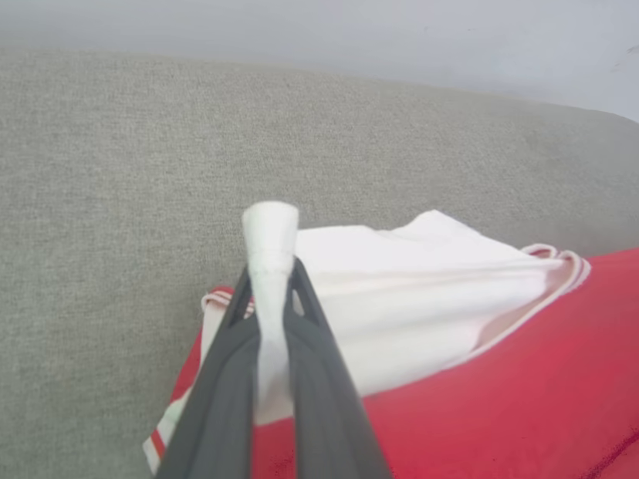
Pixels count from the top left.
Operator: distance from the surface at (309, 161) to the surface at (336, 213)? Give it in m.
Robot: approx. 0.045m
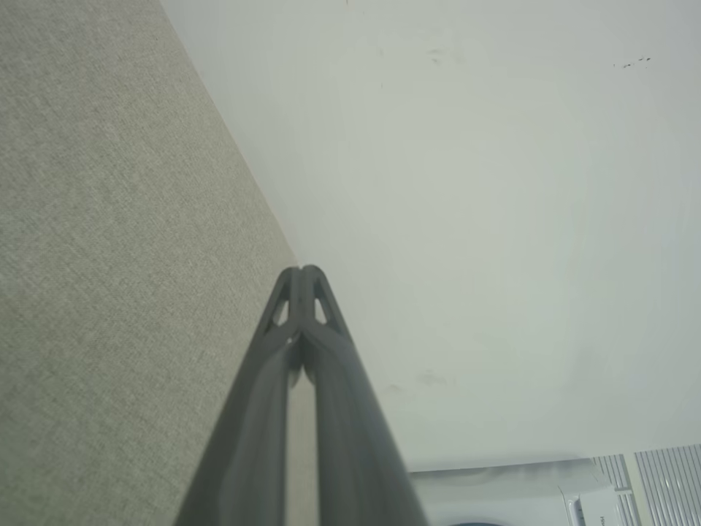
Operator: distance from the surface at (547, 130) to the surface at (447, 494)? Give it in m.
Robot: approx. 1.156m
